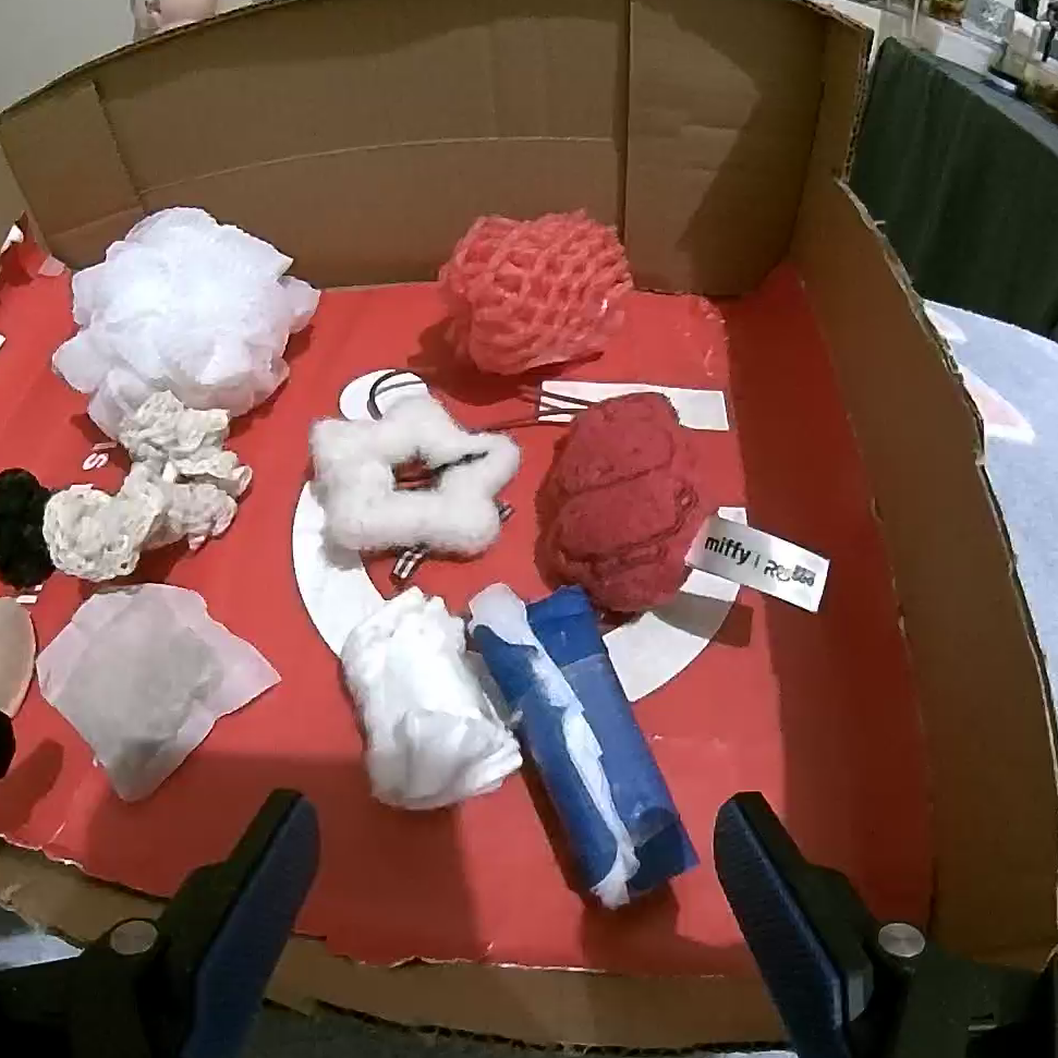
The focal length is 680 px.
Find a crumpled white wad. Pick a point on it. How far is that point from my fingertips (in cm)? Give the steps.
Where the fingertips would meet: at (517, 813), depth: about 12.9 cm
Crumpled white wad: at (424, 705), depth: about 15.0 cm
Ahead = object depth - fingertip depth = 15.0 - 12.9 = 2.1 cm
Right of the fingertips: about -2.1 cm
Down from the fingertips: about -1.9 cm
Distance = sqrt(ahead^2 + right^2 + down^2) = sqrt(2.1^2 + (-2.1)^2 + (-1.9)^2) = 3.5 cm
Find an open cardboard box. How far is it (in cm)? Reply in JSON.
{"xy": [900, 388], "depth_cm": 14.1}
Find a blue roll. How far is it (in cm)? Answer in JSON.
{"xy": [583, 727], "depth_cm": 14.5}
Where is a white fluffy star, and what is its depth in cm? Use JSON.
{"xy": [410, 487], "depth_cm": 19.5}
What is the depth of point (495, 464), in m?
0.194
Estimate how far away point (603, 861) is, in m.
0.133
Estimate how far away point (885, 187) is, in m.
0.791
